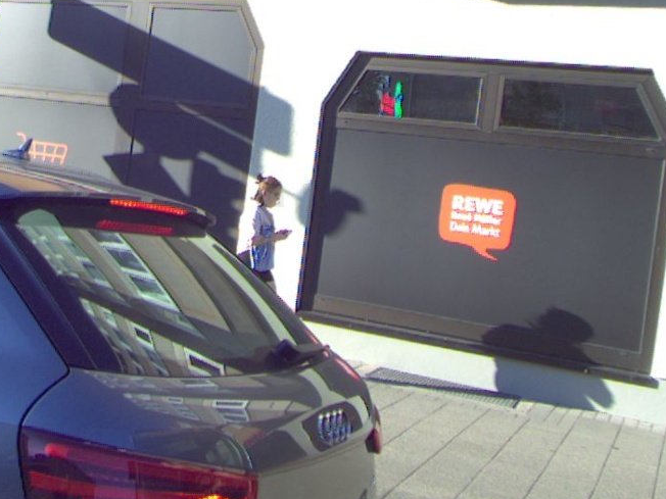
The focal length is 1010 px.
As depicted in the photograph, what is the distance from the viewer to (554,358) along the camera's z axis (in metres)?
9.18

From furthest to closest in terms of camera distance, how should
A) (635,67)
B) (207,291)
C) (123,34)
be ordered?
(123,34), (635,67), (207,291)

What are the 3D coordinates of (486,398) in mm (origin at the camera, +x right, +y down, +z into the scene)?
(1197, 1173, 8923)

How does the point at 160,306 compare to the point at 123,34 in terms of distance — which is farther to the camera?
the point at 123,34

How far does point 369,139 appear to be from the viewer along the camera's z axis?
9.62 metres

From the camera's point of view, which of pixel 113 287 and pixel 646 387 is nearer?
pixel 113 287

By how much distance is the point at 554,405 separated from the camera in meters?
9.05

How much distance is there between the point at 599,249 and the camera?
29.9ft

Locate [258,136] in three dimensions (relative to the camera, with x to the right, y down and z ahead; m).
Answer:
(-0.73, -1.06, 9.83)

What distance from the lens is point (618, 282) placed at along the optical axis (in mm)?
9061

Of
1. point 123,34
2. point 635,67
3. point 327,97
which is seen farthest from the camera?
point 123,34

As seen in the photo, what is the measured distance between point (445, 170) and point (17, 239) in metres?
7.60

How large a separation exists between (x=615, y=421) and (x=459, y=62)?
315cm

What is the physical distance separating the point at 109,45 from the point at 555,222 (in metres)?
4.71

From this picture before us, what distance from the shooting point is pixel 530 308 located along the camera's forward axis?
9.25 meters

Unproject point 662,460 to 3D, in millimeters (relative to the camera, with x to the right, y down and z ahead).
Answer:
(2130, 1354, 7569)

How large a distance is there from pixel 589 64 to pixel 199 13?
3656 mm

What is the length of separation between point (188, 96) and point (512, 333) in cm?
374

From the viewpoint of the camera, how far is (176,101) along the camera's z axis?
33.2 ft

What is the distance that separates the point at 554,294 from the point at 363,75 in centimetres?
251

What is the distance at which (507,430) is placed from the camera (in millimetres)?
7839

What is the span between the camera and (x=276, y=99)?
32.1 feet

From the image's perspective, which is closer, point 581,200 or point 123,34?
point 581,200
